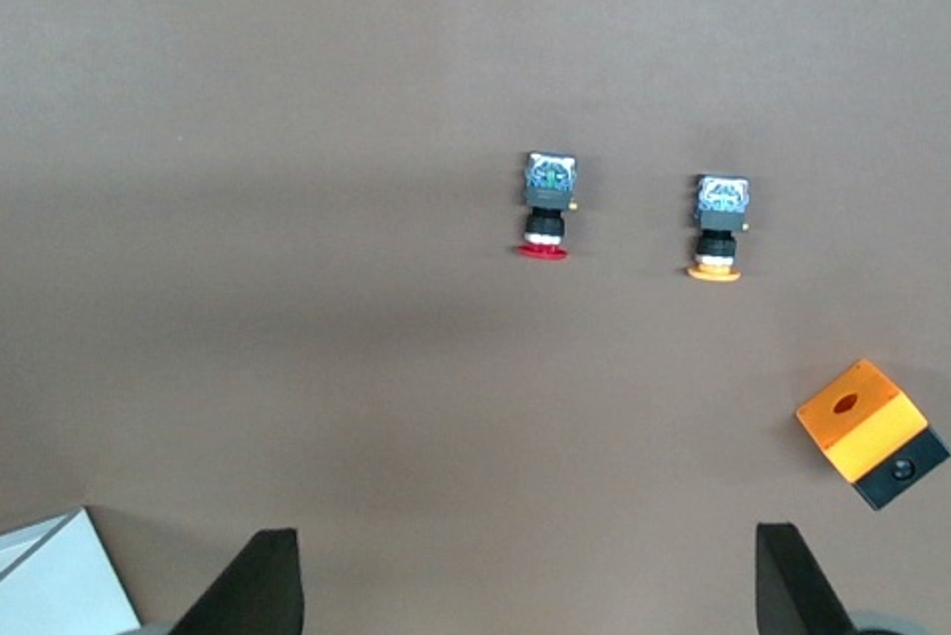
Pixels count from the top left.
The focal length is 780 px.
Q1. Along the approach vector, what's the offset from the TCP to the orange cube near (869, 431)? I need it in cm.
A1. roughly 37.6 centimeters

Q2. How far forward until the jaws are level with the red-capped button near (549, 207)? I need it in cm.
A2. roughly 40.6 centimeters

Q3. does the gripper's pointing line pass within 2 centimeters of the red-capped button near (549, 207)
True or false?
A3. false

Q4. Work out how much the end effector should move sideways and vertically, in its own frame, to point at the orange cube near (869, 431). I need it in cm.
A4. right 22.2 centimeters, down 10.9 centimeters

